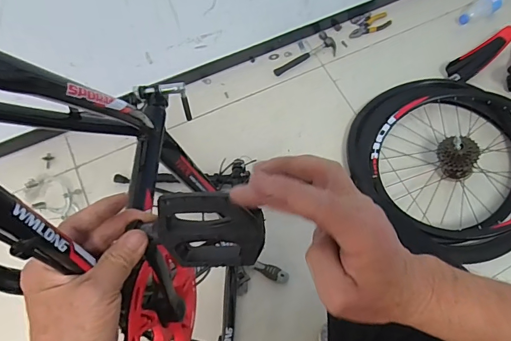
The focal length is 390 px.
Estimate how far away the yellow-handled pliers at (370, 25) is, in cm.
131.2
